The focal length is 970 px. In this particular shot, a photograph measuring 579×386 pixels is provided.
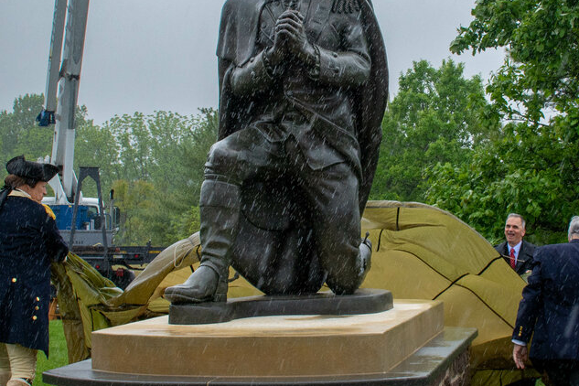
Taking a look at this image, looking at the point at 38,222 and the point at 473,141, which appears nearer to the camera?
the point at 38,222

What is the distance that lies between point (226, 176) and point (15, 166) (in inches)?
68.5

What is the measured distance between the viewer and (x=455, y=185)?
1373 cm

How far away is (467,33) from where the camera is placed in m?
14.3

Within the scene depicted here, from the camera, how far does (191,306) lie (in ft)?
16.3

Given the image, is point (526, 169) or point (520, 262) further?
point (526, 169)

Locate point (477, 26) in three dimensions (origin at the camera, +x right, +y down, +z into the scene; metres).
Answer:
(2.81, -2.48, 14.22)

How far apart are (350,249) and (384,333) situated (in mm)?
1002

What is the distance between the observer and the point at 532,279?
554 centimetres

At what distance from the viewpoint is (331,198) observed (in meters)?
5.33

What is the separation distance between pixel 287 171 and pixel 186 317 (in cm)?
100

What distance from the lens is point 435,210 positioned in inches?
324

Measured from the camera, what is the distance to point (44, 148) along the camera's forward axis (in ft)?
198

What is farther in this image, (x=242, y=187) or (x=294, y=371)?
(x=242, y=187)

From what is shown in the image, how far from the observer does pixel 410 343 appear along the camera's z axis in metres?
5.23

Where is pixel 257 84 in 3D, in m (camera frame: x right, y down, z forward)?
(-0.17, -0.58, 5.12)

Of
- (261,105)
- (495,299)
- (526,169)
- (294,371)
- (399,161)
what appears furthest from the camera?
(399,161)

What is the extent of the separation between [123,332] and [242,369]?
0.67m

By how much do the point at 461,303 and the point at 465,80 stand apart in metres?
28.3

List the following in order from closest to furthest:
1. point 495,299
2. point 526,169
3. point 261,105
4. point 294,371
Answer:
point 294,371, point 261,105, point 495,299, point 526,169

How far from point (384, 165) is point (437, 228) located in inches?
918

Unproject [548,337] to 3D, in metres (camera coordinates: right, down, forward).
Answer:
(1.44, 0.80, 5.35)

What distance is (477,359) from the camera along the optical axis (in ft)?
23.5
